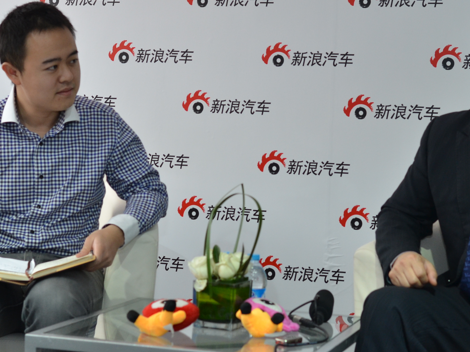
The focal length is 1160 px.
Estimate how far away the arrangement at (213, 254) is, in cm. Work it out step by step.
Opposite edges: (241, 183), (198, 291)
Actual span ≈ 26.6 cm
Span in pixels = √((241 - 198)² + (291 - 183)²) = 116 px
Distance = focal length × actual span / span in pixels = 1160 × 26.6 / 116 = 266.0 cm
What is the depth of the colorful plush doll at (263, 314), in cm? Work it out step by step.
Opposite edges: (242, 324), (298, 324)
Actual span ≈ 12.6 cm
Span in pixels = 298 - 242 = 56 px
Distance = focal length × actual span / span in pixels = 1160 × 12.6 / 56 = 261.0 cm
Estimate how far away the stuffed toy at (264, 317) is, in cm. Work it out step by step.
Opposite edges: (242, 324), (298, 325)
Actual span ≈ 12.6 cm
Span in pixels = √((298 - 242)² + (325 - 324)²) = 56 px
Distance = focal length × actual span / span in pixels = 1160 × 12.6 / 56 = 261.0 cm
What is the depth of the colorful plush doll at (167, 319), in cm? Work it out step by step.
Opposite edges: (135, 325), (197, 306)
Actual span ≈ 14.3 cm
Span in pixels = √((197 - 135)² + (325 - 306)²) = 65 px
Distance = focal length × actual span / span in pixels = 1160 × 14.3 / 65 = 255.2 cm
